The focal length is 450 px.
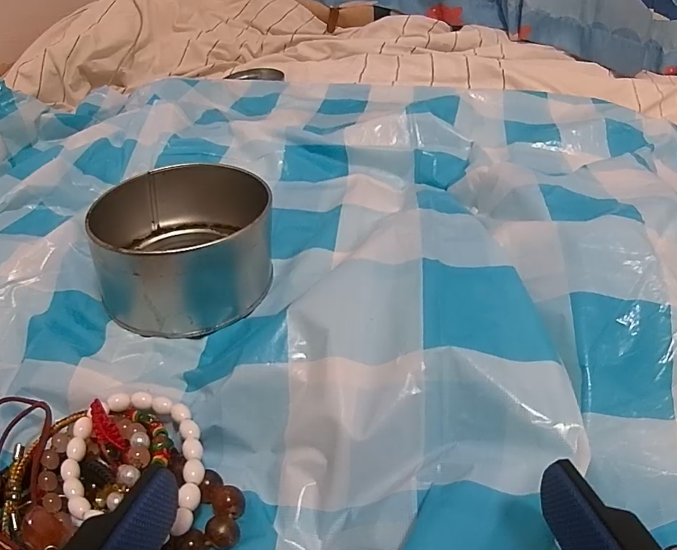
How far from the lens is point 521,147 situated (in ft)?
1.274

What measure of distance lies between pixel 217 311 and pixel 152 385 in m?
0.048

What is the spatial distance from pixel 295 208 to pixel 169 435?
0.633 ft

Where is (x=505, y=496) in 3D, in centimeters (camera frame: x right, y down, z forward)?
(5.1, 6.6, 11.8)

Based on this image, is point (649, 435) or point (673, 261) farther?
point (673, 261)

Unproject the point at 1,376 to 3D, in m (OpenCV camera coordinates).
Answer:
(-0.186, 0.046, 0.189)

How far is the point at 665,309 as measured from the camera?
0.554ft

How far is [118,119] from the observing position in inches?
17.15

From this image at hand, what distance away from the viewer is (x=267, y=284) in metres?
0.233

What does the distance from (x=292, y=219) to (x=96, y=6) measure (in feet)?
2.632

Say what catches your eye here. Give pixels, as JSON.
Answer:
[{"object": "small metal lid", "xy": [254, 73]}]

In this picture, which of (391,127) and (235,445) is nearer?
(235,445)

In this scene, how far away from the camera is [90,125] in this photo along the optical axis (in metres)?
0.527

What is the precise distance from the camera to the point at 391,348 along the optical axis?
16.2 centimetres

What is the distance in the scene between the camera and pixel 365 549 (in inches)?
4.81

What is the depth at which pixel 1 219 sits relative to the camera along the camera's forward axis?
288mm

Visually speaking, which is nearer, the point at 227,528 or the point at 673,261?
the point at 227,528

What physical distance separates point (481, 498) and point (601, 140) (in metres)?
0.409
